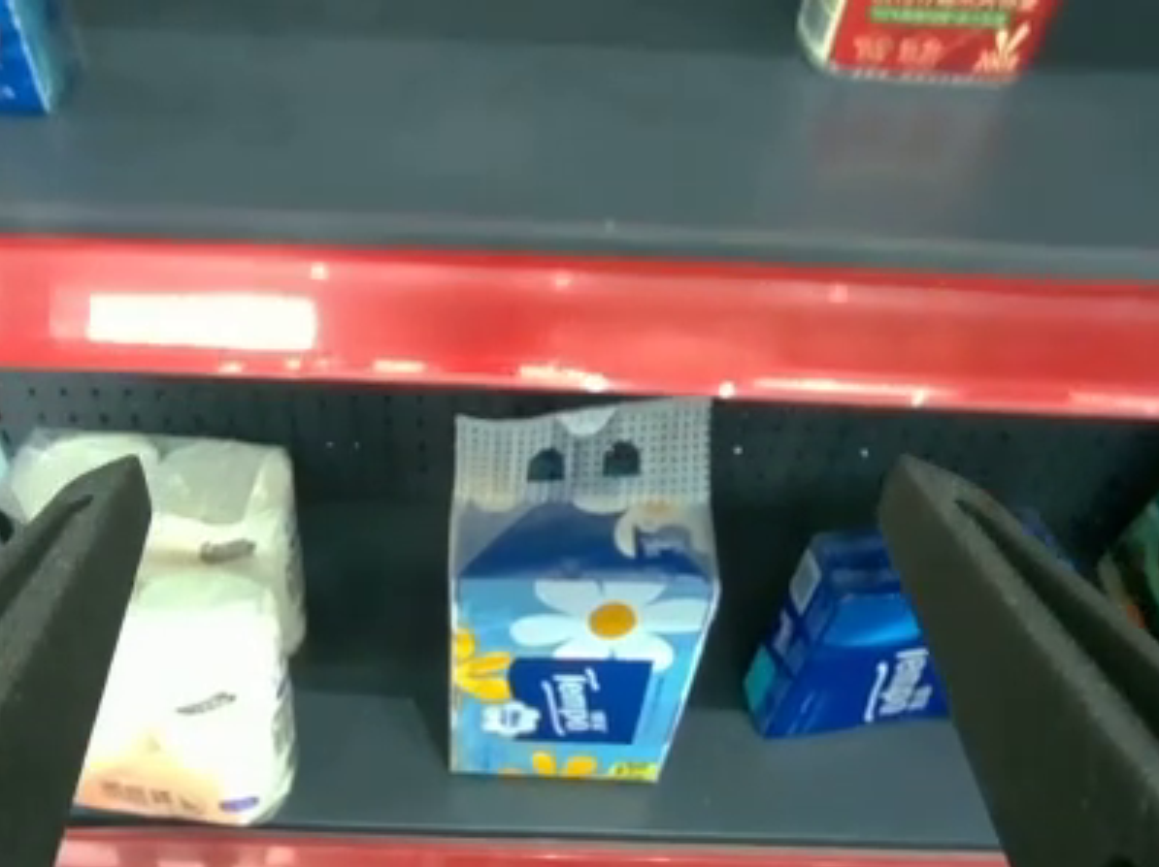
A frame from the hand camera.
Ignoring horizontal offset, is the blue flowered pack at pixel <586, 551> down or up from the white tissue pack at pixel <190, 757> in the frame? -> up
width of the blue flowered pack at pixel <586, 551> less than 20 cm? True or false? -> true
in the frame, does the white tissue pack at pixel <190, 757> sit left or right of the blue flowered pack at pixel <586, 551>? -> left
